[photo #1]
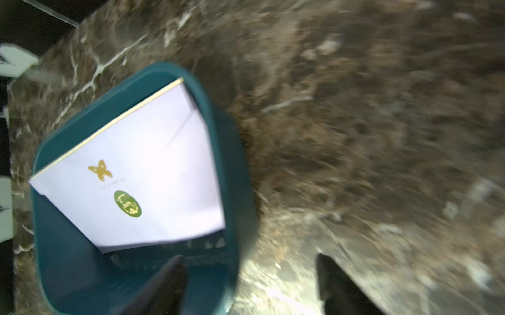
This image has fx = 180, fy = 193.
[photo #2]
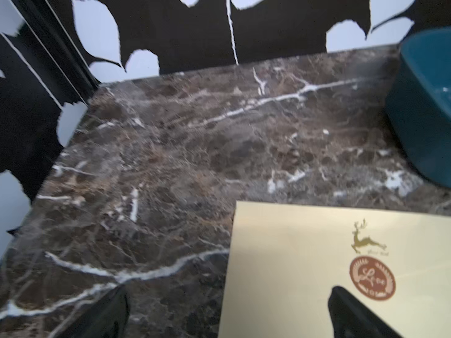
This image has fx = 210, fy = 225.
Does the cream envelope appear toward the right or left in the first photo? left
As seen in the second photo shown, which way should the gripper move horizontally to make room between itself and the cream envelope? left
